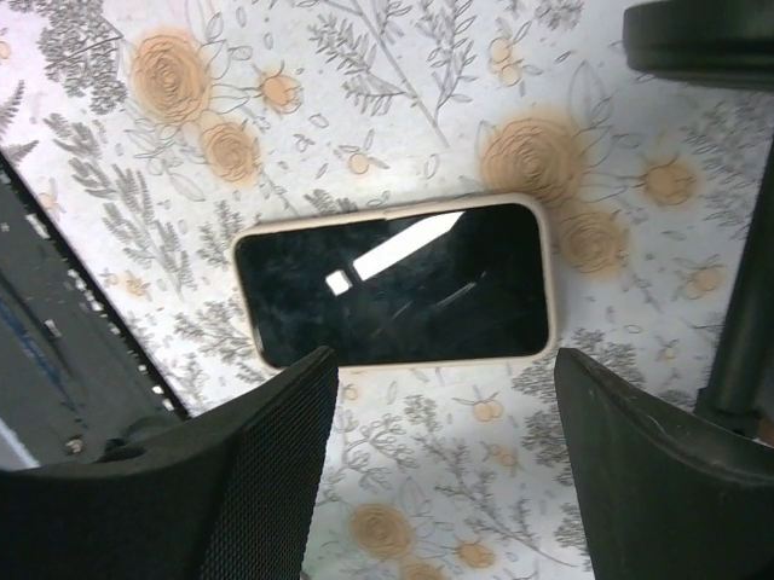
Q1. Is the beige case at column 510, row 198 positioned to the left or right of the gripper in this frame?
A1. right

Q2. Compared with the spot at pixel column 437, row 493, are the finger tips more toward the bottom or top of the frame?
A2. top

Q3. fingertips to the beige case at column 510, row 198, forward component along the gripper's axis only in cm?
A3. 8.9

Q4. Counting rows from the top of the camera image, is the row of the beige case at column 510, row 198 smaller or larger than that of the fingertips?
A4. smaller

